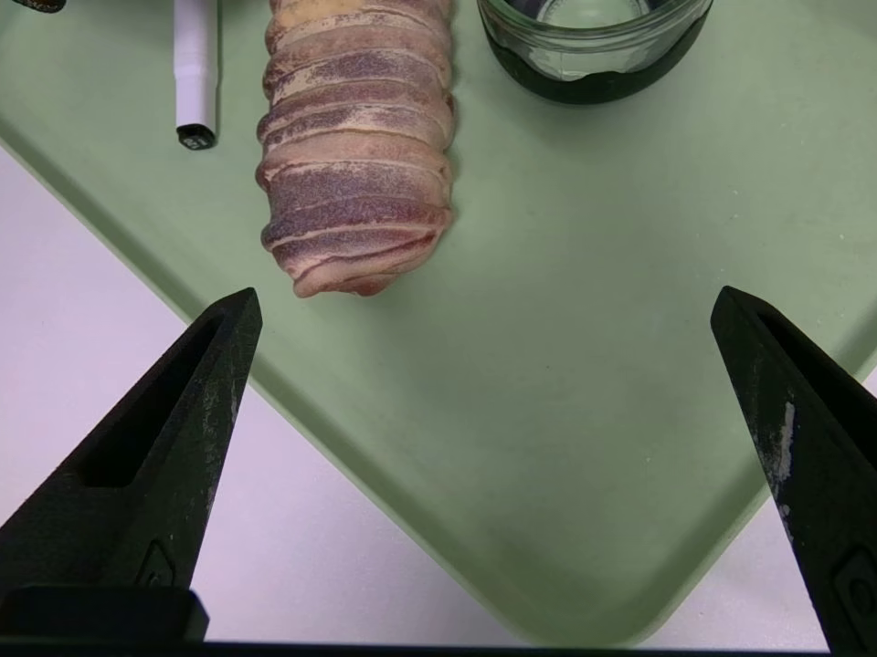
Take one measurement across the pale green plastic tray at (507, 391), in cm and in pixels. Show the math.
Real size ≈ 20.5 cm
Opposite edges: (485, 43), (485, 603)
Apparent size = 603 - 43 = 560 px
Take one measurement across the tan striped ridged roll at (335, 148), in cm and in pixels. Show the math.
Real size ≈ 6.3 cm
Opposite edges: (262, 148), (446, 148)
Apparent size = 446 - 262 = 184 px
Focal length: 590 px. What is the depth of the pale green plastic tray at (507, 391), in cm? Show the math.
Distance from the camera = focal length * real size / apparent size = 590 * 20.5 / 560 = 21.6 cm
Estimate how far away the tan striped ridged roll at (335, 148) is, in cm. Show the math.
Distance from the camera = focal length * real size / apparent size = 590 * 6.3 / 184 = 20.2 cm
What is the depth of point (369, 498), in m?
0.21
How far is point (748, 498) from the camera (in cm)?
18.3
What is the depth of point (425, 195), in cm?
19.4
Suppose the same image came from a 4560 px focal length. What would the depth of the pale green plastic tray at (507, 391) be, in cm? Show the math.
Distance from the camera = focal length * real size / apparent size = 4560 * 20.5 / 560 = 166.9 cm
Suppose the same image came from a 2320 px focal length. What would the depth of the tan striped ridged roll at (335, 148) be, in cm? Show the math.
Distance from the camera = focal length * real size / apparent size = 2320 * 6.3 / 184 = 79.4 cm
